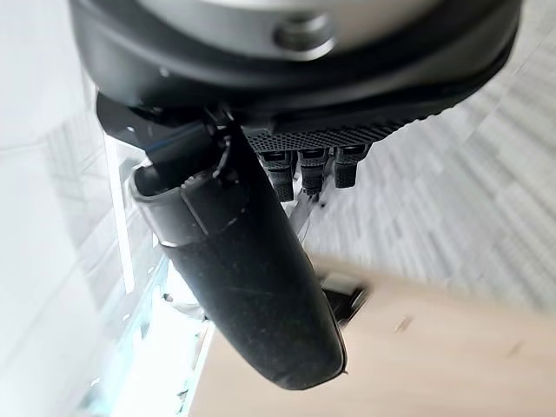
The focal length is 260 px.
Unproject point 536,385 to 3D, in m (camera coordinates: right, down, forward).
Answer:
(0.133, 0.087, 0.129)

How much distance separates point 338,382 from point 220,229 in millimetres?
124

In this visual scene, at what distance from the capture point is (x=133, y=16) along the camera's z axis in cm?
4.0

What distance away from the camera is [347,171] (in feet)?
0.556

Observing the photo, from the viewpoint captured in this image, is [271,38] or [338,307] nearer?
[271,38]

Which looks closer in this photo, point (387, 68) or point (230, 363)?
point (387, 68)

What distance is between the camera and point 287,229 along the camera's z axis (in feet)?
0.216

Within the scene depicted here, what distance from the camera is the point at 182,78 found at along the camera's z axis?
46mm

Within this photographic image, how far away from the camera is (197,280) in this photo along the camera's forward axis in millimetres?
61

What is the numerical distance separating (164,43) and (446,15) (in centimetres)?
4.6

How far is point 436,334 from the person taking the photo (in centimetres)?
11.6

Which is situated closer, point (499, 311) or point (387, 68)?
point (387, 68)

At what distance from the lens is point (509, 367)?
0.404ft

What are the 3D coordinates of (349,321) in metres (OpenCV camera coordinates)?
(0.033, 0.047, 0.116)

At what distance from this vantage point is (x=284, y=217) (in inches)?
2.62

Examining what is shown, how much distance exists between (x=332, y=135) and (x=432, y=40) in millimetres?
35

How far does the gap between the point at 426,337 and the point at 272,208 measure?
105 mm
